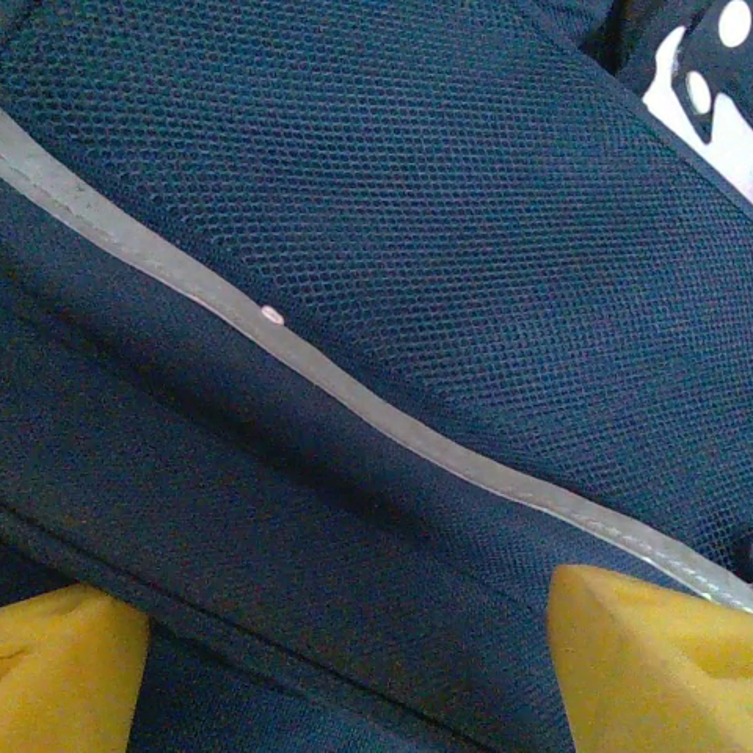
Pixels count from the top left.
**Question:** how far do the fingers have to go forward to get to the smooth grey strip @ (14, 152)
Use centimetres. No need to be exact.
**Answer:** 2cm.

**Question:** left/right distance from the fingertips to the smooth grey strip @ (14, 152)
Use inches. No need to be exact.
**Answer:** 2in left.

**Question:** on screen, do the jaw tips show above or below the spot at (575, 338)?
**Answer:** Below.

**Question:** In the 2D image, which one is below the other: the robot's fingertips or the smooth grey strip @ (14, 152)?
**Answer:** The robot's fingertips.

